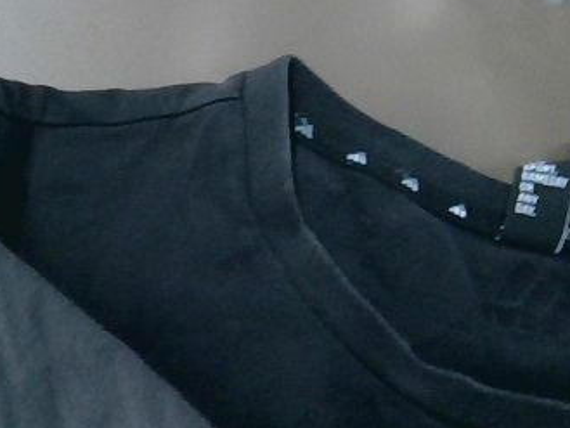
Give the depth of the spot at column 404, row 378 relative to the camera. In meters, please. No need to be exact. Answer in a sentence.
The camera sees the spot at column 404, row 378 at a depth of 0.26 m.
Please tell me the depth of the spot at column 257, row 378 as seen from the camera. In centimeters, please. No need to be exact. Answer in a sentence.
From where the picture was taken, the spot at column 257, row 378 is about 25 cm away.
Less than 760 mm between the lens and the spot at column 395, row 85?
Yep
